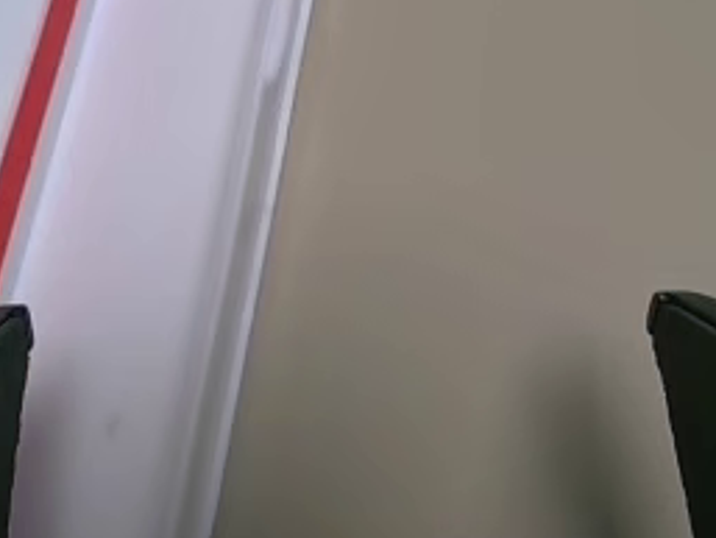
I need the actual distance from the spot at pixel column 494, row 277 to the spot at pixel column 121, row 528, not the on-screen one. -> 63 mm.
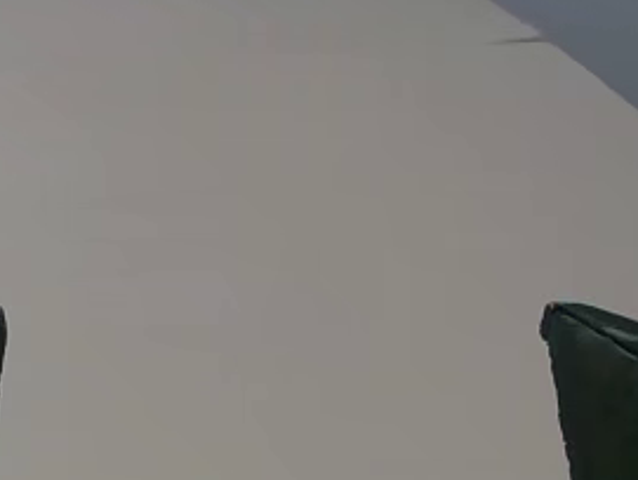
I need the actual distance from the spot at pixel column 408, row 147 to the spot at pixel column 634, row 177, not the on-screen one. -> 89 mm.
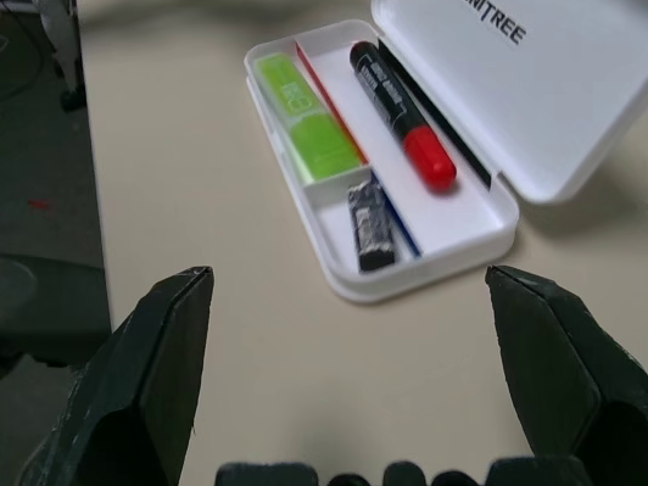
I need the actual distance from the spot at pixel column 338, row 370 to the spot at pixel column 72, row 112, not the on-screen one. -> 1697 mm.
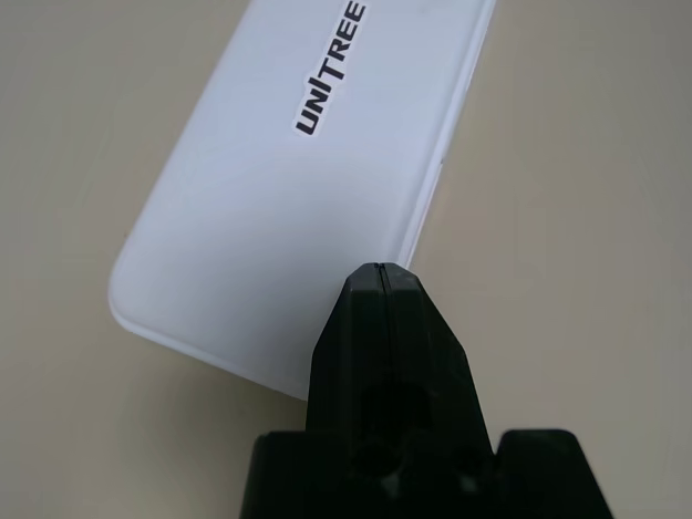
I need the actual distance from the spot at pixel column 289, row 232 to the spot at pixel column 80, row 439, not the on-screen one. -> 93 mm.
